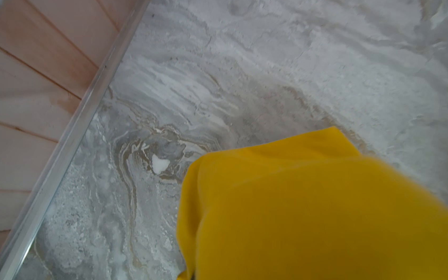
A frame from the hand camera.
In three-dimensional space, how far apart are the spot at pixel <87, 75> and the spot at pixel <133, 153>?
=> roughly 16.9 cm
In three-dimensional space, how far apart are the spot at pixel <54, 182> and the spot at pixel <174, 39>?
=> roughly 21.2 cm
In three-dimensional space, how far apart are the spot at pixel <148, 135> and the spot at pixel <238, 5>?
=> roughly 19.9 cm
